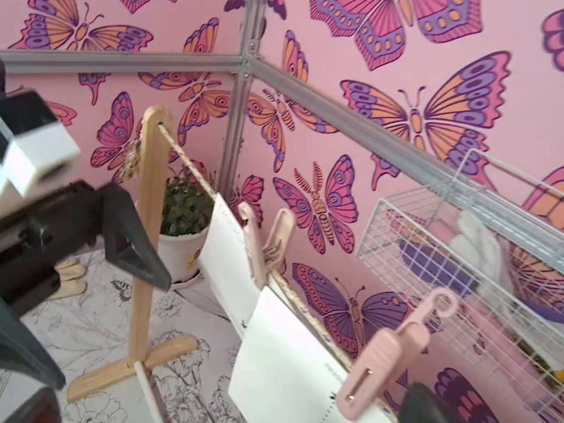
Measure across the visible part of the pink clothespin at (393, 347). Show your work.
Actual size ≈ 7.9 cm
Opposite edges: (340, 411), (444, 287)
Apparent size = sqrt((444 - 340)^2 + (411 - 287)^2) = 162 px
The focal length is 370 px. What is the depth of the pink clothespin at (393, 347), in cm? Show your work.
Distance from the camera = focal length * actual size / apparent size = 370 * 7.9 / 162 = 18.0 cm
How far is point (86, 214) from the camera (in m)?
0.272
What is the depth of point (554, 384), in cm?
30.6
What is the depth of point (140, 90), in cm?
76.8
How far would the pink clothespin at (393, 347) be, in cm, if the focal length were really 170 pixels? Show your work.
Distance from the camera = focal length * actual size / apparent size = 170 * 7.9 / 162 = 8.3 cm
